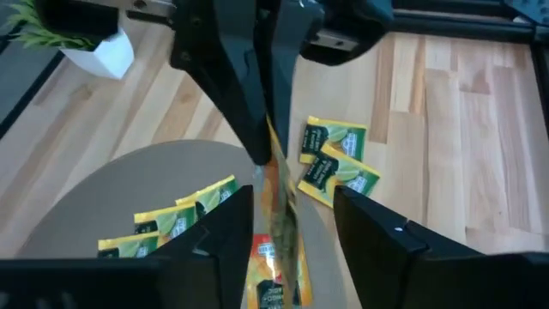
- pixel 51,225 rearward offset from pixel 243,92 (inches): 8.4
- pixel 483,66 camera distance (inches): 15.2
- pixel 311,164 depth (inches): 13.3
- farthest of pixel 415,15 and pixel 383,294: pixel 415,15
- Euclidean pixel 243,92–pixel 383,294 (inches): 3.6
